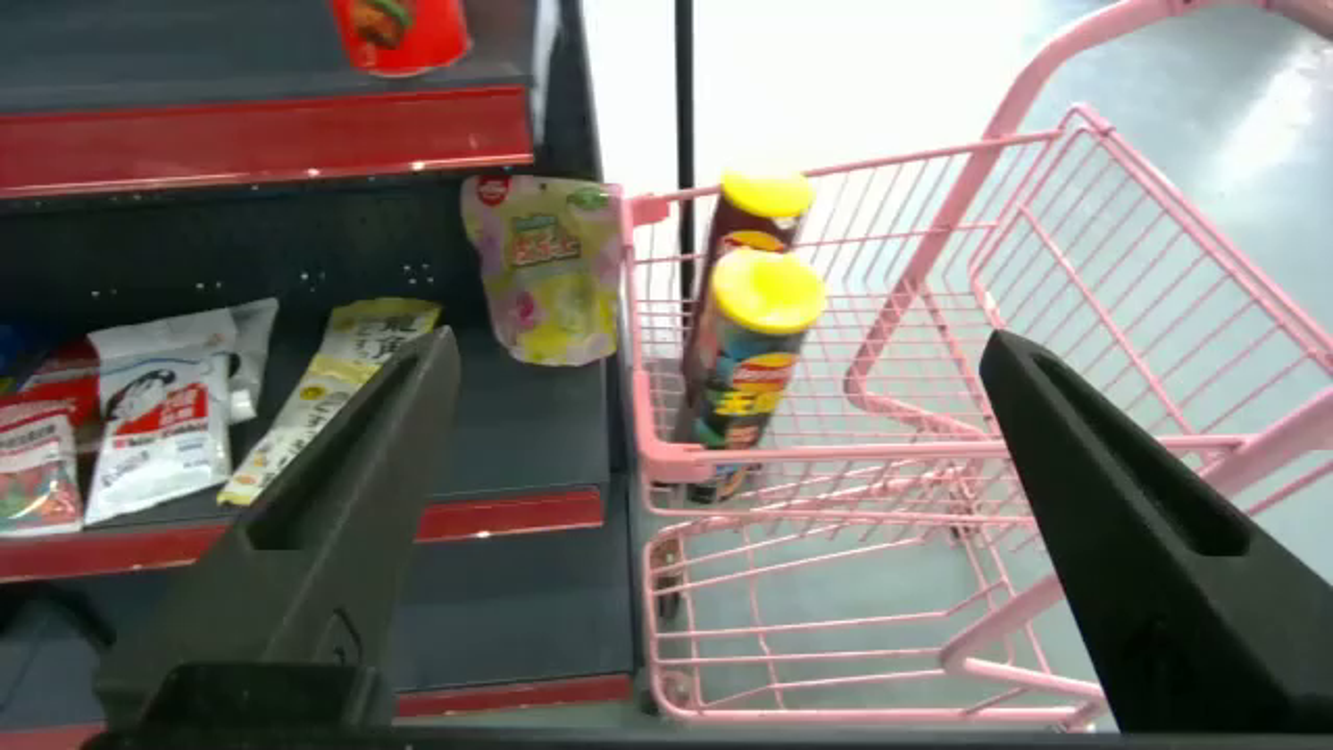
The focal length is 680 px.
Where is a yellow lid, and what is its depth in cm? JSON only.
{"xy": [765, 282], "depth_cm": 41.3}
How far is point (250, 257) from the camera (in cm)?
78.2
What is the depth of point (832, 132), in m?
2.163
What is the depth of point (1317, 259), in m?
1.795
